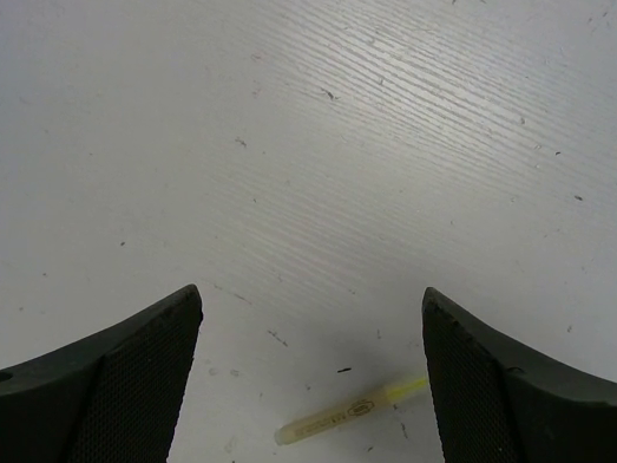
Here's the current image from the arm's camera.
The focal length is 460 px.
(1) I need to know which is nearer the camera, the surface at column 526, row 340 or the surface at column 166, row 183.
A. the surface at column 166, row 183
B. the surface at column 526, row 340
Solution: B.
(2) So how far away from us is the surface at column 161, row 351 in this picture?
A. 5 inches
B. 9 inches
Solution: A.
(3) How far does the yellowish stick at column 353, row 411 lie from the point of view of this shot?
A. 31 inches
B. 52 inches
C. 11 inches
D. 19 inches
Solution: C.
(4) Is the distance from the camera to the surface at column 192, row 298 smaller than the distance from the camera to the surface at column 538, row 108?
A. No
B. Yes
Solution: B.
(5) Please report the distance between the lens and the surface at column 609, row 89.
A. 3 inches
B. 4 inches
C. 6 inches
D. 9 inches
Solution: D.
